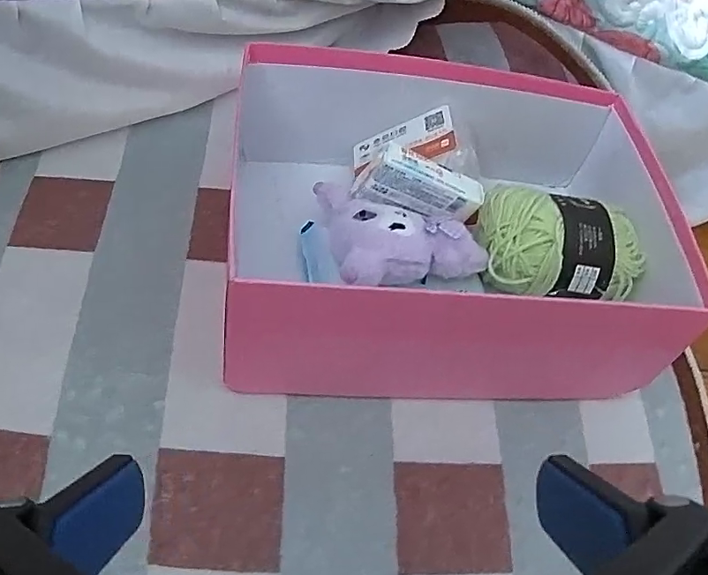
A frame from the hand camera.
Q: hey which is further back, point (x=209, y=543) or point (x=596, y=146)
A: point (x=596, y=146)
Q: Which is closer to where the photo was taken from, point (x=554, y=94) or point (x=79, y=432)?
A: point (x=79, y=432)
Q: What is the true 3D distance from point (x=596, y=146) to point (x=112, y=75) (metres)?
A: 0.384
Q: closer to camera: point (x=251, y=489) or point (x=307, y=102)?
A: point (x=251, y=489)
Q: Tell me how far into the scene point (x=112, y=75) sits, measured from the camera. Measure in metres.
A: 0.455
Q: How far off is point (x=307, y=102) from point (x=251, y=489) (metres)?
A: 0.269
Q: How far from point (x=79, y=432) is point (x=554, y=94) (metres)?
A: 0.401
